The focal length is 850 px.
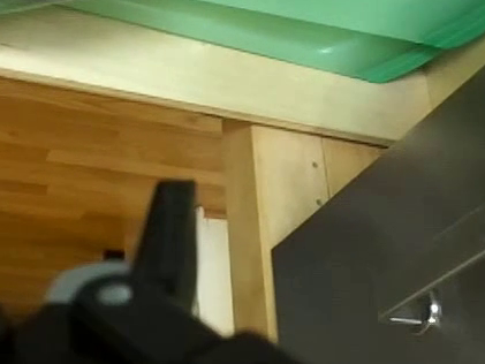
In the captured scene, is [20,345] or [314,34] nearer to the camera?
[20,345]

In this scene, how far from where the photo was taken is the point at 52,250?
2.31m

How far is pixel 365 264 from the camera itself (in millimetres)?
462

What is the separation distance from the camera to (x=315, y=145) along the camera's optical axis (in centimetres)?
66.7

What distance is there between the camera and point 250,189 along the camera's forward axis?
0.64m

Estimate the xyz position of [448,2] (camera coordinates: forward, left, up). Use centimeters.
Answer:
(59.1, -14.7, 12.8)

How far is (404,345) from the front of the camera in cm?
43.0

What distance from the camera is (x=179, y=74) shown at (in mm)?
616

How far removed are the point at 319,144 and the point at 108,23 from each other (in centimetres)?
19.0

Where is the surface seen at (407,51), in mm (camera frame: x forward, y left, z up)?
(652, -129, 103)

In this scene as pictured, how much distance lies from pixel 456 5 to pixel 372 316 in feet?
0.84

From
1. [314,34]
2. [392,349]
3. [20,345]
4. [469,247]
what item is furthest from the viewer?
[314,34]

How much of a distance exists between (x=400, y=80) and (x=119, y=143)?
118.0 cm

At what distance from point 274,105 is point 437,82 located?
14.4cm

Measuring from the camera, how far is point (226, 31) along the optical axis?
620 millimetres

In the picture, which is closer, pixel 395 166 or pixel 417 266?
pixel 417 266

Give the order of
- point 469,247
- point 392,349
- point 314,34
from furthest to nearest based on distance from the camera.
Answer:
point 314,34, point 392,349, point 469,247

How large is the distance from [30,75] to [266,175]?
7.37 inches

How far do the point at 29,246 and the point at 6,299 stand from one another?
1.440 feet

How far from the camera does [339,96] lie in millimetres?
673

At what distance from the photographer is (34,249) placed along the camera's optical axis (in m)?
2.30

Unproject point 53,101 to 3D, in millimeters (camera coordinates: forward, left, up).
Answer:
(1643, 366, 157)
